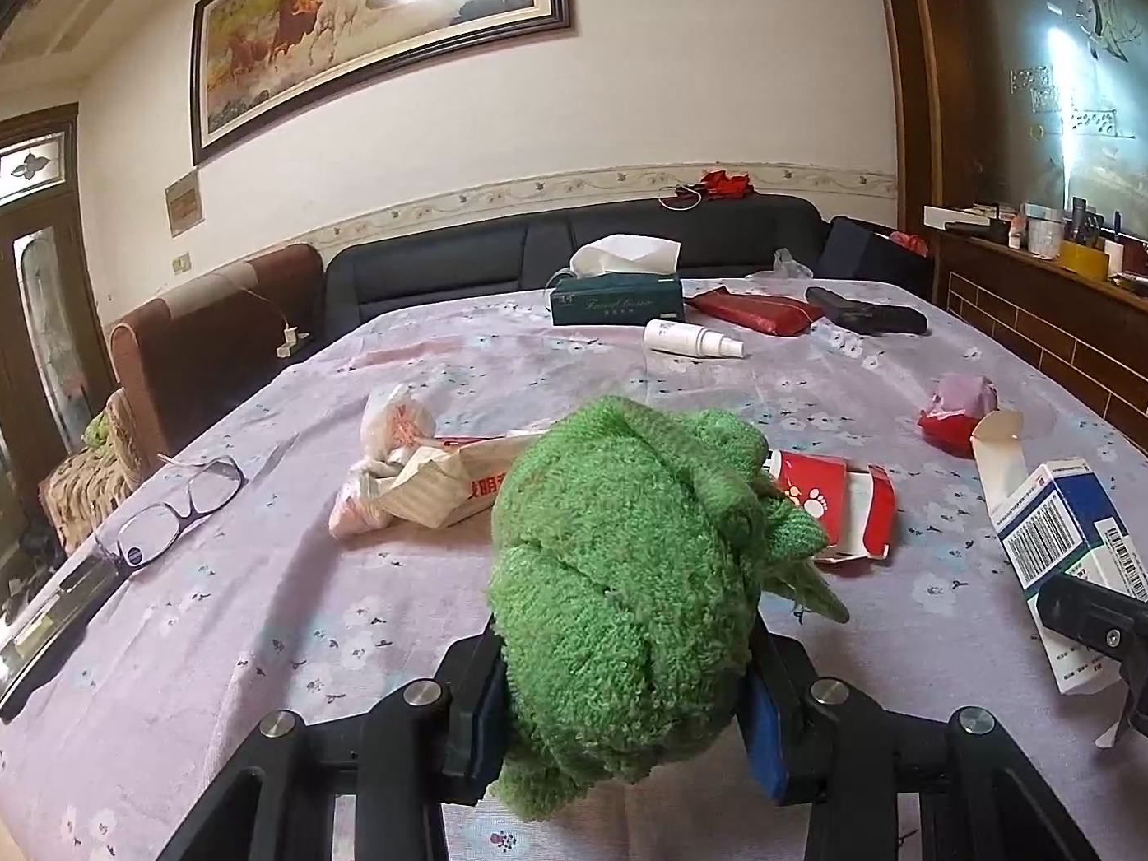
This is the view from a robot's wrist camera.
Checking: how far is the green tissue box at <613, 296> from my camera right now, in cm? 52 cm
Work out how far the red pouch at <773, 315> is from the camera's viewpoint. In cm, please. 51 cm
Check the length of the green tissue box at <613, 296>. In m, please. 0.14 m
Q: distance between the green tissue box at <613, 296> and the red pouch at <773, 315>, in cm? 17 cm
